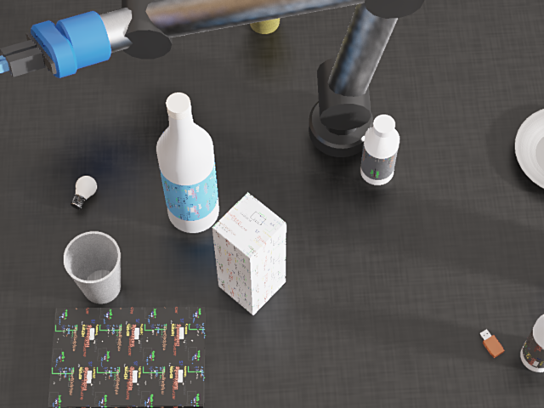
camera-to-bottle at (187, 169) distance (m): 1.56
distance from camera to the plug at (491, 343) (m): 1.64
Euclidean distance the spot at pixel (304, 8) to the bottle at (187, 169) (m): 0.26
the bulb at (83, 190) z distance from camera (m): 1.73
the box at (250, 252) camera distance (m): 1.50
